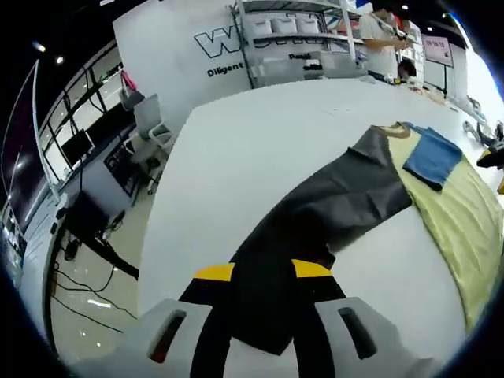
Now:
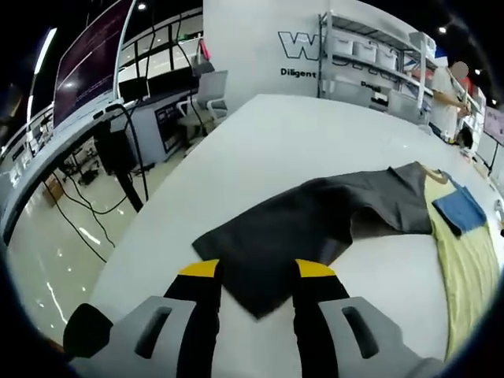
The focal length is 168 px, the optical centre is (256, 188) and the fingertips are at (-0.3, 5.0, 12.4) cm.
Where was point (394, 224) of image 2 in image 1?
[371, 222]
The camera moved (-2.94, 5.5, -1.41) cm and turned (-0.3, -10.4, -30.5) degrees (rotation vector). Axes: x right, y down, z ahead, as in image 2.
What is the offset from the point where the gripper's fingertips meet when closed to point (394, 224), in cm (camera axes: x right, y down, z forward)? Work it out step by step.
In image 1: (371, 222)
Lens distortion: too large to triangulate
Depth by eye ~ 13.4 cm
Right of the camera ~ 15.1 cm
Down from the camera ~ 4.0 cm
From the fingertips = (right, down, depth) - fingertips = (15.1, 4.0, 13.4) - (-0.3, 5.0, 12.4) = (15.4, -1.0, 1.0) cm
Between the fingers? no
